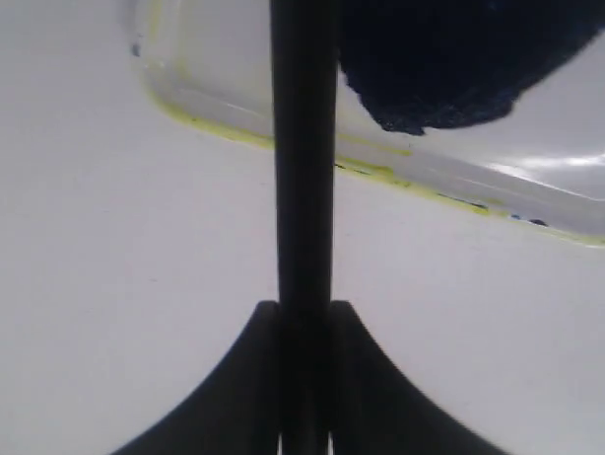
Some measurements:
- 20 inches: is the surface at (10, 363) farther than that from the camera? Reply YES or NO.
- NO
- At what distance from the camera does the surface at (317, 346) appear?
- I'd say 0.100 metres.
